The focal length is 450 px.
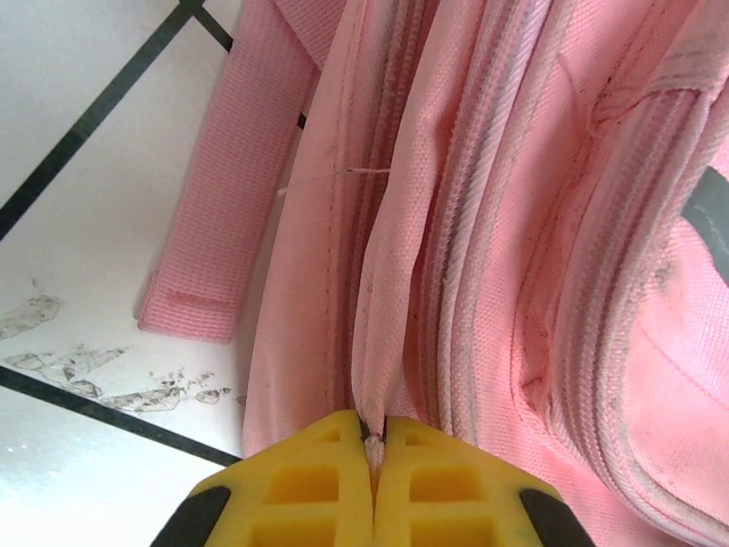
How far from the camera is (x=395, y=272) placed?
8.5cm

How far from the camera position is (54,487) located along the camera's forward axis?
0.363 feet

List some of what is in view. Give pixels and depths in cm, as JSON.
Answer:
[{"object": "loose pink strap", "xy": [222, 194], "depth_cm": 12.8}]

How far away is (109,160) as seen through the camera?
109mm

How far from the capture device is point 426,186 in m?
0.086

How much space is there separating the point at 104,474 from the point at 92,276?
0.053m

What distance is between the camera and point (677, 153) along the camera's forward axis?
0.085 m

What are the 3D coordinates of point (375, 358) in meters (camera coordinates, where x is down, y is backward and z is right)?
(0.016, -0.085, 0.002)

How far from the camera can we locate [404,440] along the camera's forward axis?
0.079 meters

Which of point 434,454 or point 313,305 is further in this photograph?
point 313,305

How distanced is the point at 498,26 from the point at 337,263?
0.187ft

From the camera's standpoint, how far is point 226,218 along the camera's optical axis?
0.129m

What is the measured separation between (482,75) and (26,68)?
0.097 meters

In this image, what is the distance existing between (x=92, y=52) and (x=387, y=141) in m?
0.072

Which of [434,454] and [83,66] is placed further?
[83,66]

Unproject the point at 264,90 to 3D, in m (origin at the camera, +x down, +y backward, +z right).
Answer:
(-0.054, -0.132, -0.029)

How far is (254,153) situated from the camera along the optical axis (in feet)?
0.434

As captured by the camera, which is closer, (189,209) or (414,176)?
(414,176)
